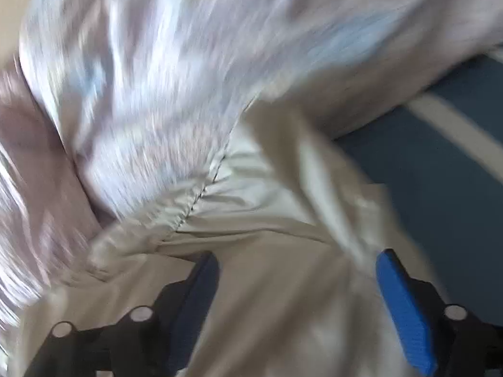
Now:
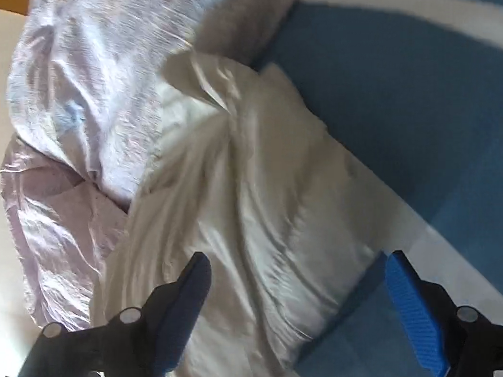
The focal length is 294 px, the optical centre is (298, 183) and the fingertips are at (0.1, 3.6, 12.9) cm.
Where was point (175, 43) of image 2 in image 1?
[262, 80]
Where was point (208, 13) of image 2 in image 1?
[320, 69]
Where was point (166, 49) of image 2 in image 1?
[249, 79]
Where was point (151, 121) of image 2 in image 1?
[182, 148]
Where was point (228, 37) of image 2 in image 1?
[326, 109]
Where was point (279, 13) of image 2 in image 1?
[383, 108]
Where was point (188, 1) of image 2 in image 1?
[308, 41]
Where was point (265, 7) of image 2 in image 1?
[376, 95]
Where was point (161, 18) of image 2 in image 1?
[265, 39]
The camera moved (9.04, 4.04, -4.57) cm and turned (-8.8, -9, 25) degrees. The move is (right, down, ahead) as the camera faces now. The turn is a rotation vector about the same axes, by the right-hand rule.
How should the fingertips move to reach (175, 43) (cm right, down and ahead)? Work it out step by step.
Match in image 1: (262, 80)
Lens distortion: too large to triangulate
Estimated depth ≈ 25.0 cm
Right of the camera ≈ -12.3 cm
Down from the camera ≈ -13.9 cm
From the fingertips = (right, down, depth) - fingertips = (-12.3, -13.9, 25.0) - (0.1, 3.6, 12.9) = (-12.4, -17.5, 12.1) cm
Between the fingers? no
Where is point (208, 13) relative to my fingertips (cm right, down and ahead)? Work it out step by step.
Match in image 1: (320, 69)
Lens distortion: too large to triangulate
Estimated depth ≈ 24.0 cm
Right of the camera ≈ -8.8 cm
Down from the camera ≈ -16.5 cm
From the fingertips = (right, down, depth) - fingertips = (-8.8, -16.5, 24.0) - (0.1, 3.6, 12.9) = (-8.9, -20.1, 11.1) cm
Between the fingers? no
